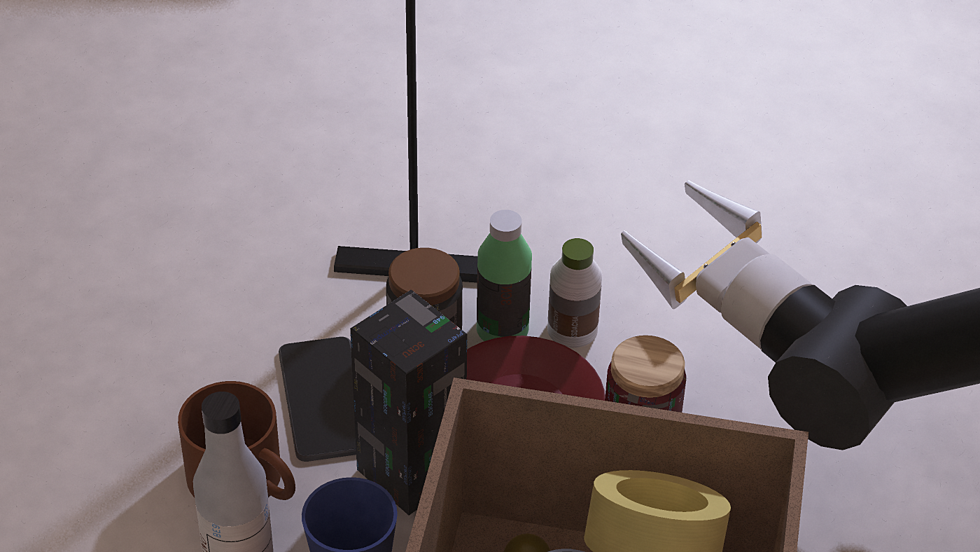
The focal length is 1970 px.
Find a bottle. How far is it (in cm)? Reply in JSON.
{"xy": [503, 279], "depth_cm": 185.7}
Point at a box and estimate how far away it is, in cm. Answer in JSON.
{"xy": [402, 391], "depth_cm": 166.0}
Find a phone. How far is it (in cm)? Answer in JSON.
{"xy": [320, 397], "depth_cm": 186.2}
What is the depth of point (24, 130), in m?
2.140
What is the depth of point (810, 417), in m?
1.681
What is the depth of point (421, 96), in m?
2.192
